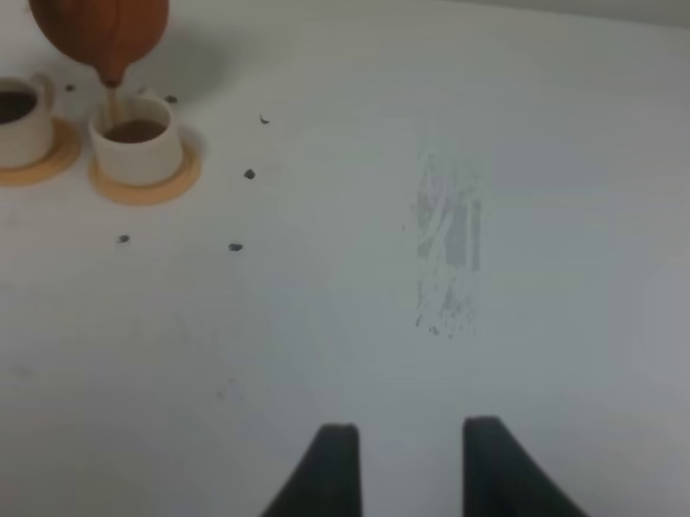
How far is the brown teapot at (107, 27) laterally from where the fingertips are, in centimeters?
15.3 cm to the left
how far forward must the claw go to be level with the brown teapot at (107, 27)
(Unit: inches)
14.0 in
